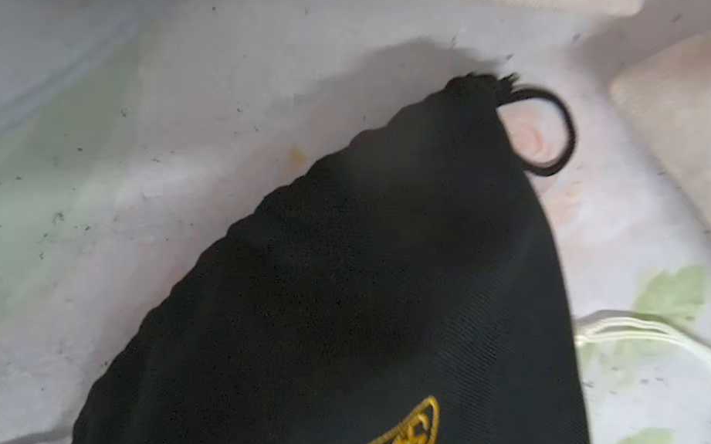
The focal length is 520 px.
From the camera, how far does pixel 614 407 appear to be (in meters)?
0.210

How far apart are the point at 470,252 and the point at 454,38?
8.2 cm

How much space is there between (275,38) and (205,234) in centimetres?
7.1

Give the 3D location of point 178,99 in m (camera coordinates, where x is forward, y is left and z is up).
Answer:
(0.199, 0.061, 0.040)

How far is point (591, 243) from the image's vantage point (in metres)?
0.209

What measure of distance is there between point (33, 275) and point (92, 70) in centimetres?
7.0

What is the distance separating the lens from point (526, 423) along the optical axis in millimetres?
189

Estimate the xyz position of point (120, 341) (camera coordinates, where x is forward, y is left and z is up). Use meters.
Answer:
(0.199, 0.084, -0.042)

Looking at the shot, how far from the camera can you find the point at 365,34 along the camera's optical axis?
0.203 metres

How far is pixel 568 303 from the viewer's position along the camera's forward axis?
0.645 ft

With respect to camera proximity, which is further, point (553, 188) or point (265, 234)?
point (553, 188)

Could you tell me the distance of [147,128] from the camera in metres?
0.199

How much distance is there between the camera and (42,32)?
197 millimetres

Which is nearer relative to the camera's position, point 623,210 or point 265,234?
point 265,234

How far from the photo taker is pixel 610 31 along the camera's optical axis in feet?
0.682

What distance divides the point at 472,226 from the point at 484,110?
0.142ft

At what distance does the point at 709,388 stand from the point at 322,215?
0.188 meters

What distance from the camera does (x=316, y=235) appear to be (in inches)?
7.18

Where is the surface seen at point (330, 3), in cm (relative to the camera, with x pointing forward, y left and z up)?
(20.2, 0.8, 7.4)

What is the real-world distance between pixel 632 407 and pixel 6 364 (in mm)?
246
